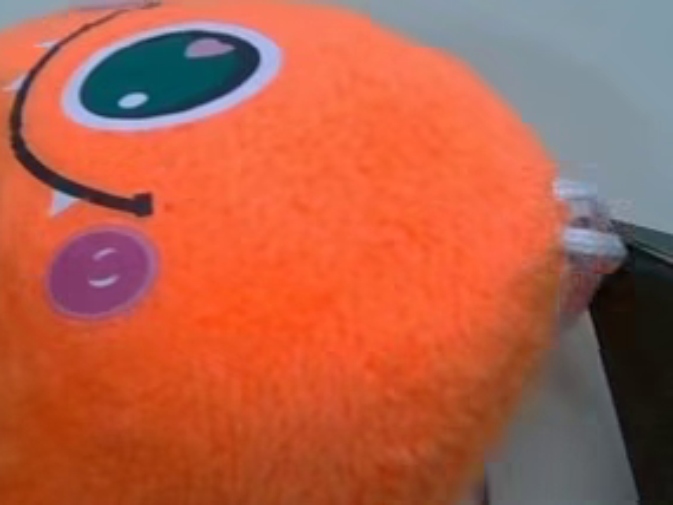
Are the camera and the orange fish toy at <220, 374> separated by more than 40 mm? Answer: yep
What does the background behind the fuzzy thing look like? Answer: It is a plain, pale grey surface with a dark area at the lower right.
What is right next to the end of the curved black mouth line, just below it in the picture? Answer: A round purple-pink cheek patch
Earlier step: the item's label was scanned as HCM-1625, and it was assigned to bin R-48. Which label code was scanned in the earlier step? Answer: The scanned label code was HCM-1625.
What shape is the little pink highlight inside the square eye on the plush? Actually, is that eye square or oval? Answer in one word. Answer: Oval
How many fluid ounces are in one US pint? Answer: 16 fluid ounces
